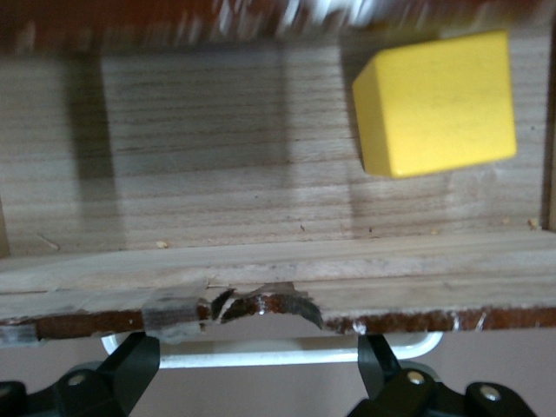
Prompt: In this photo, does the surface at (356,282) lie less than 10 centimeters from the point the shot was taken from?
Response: No

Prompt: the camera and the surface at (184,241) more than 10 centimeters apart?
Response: Yes

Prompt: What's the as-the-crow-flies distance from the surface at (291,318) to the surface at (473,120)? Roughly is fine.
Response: Approximately 22 centimeters

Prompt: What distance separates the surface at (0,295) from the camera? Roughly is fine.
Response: Approximately 13 centimeters

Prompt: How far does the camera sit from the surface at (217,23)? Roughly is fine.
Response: Approximately 12 centimeters

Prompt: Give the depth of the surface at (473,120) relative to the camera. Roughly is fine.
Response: Approximately 15 centimeters

